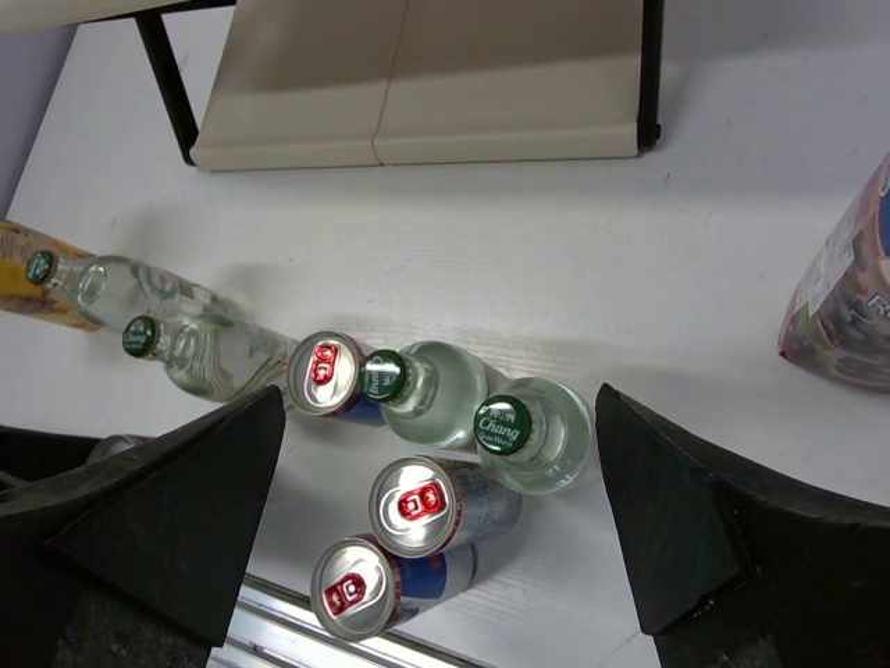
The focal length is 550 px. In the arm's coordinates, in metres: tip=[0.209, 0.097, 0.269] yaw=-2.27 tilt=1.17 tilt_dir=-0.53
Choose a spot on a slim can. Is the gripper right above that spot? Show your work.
Slim can: pixel (369, 590)
Where the gripper would land: (532, 428)
Offset right in the image ≈ -0.097 m
Offset up in the image ≈ -0.078 m
Image right, in the arm's axes = (cos(yaw), sin(yaw)) = (cos(-2.27), sin(-2.27)) = (-0.644, -0.765)
Image up, in the arm's axes = (-sin(yaw), cos(yaw)) = (0.765, -0.644)
Move = offset right · image right + offset up · image up = -0.097 · (-0.644, -0.765) + (-0.078) · (0.765, -0.644) = (0.003, 0.124) m
Target = tip + move = (0.209, 0.097) + (0.003, 0.124) = (0.212, 0.221) m
Length of the move = √(0.003² + 0.124²) = 0.124 m
Lined up (within 0.02 m)? 0.124 ≥ 0.02, so no
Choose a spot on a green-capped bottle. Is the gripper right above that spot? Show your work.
Green-capped bottle: pixel (113, 288)
Where the gripper would land: (532, 428)
Offset right in the image ≈ -0.342 m
Offset up in the image ≈ 0.123 m
Image right, in the arm's axes = (cos(yaw), sin(yaw)) = (cos(-2.27), sin(-2.27)) = (-0.644, -0.765)
Image up, in the arm's axes = (-sin(yaw), cos(yaw)) = (0.765, -0.644)
Move = offset right · image right + offset up · image up = -0.342 · (-0.644, -0.765) + 0.123 · (0.765, -0.644) = (0.314, 0.182) m
Target = tip + move = (0.209, 0.097) + (0.314, 0.182) = (0.523, 0.279) m
Length of the move = √(0.314² + 0.182²) = 0.363 m
Lined up (within 0.02 m)? 0.363 ≥ 0.02, so no
